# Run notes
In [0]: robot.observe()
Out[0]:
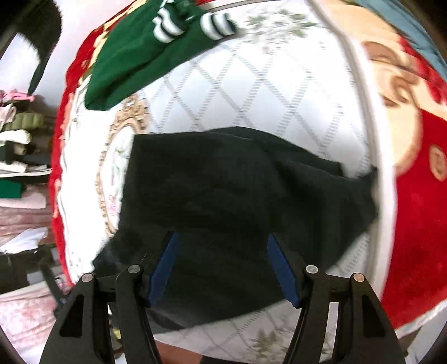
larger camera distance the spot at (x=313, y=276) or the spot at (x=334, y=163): The spot at (x=334, y=163)
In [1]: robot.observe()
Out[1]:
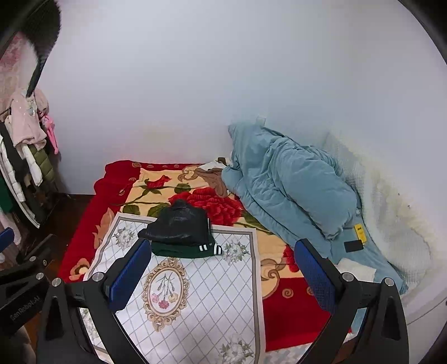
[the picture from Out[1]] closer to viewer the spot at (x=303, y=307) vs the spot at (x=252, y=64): The spot at (x=303, y=307)
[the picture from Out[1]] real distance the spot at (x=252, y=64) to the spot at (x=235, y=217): 46.4 in
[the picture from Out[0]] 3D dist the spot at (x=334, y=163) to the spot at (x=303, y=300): 5.8 in
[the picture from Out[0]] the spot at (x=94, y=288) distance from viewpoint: 2.3 in
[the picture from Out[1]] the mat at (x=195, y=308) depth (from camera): 26.8 in
